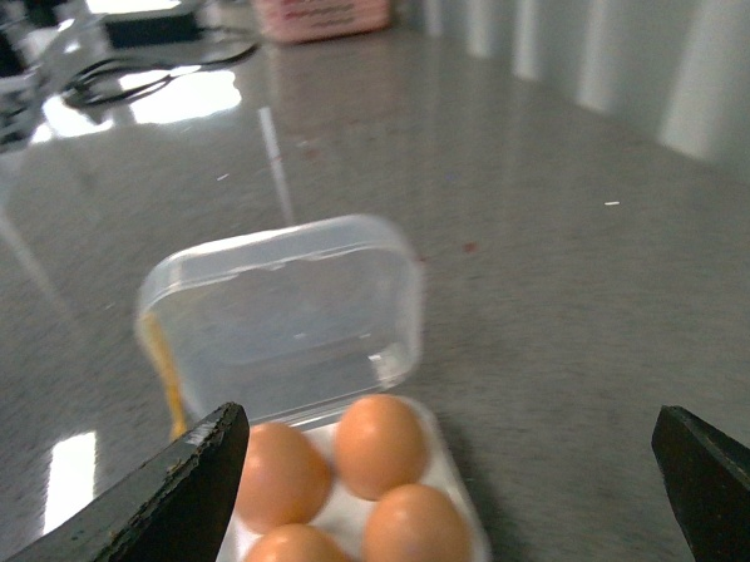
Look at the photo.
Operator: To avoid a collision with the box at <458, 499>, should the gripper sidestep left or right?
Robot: Left.
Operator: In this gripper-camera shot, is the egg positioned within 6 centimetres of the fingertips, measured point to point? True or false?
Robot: False.
